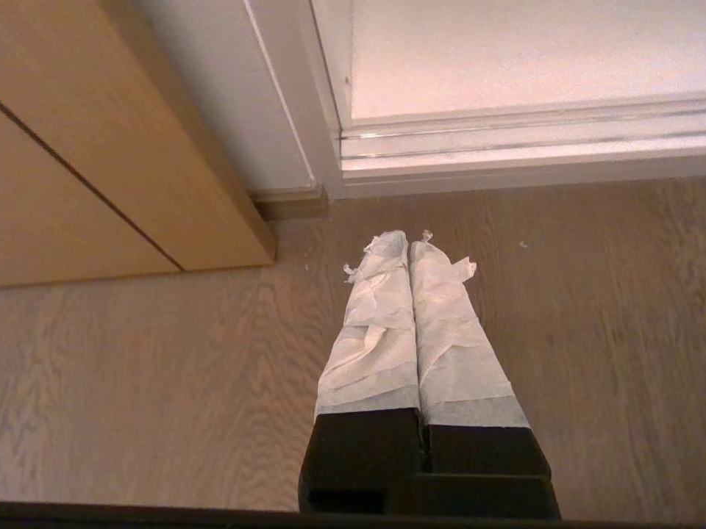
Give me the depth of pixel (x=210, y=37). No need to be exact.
Roughly 511 mm from the viewpoint.

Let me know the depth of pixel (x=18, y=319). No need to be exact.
Roughly 802 mm.

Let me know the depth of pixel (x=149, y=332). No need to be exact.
759 mm, roughly.

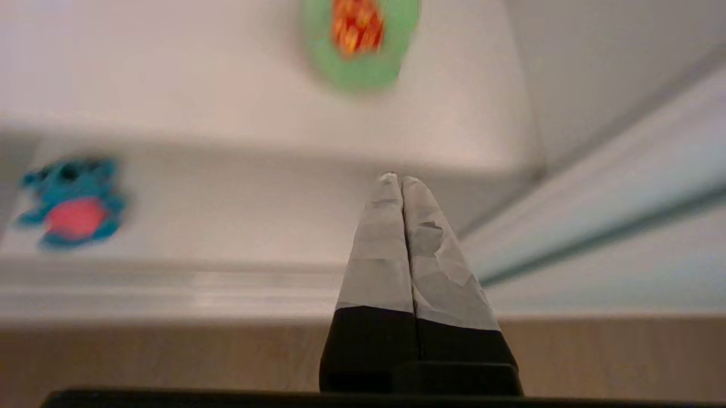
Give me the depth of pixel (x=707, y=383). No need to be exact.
Roughly 946 mm from the viewpoint.

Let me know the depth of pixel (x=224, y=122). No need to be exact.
Roughly 351 mm.

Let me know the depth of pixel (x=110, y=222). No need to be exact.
654 mm, roughly.

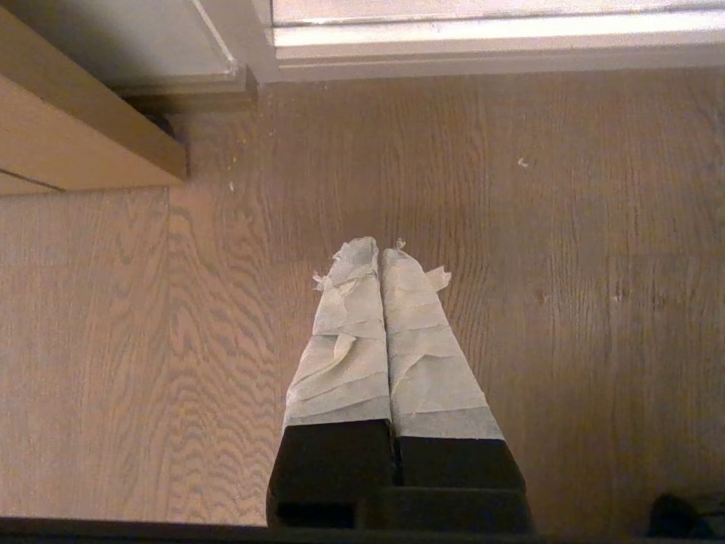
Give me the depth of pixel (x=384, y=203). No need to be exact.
Roughly 580 mm from the viewpoint.

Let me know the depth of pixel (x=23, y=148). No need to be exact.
Roughly 396 mm.

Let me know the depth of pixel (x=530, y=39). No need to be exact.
526 mm, roughly.

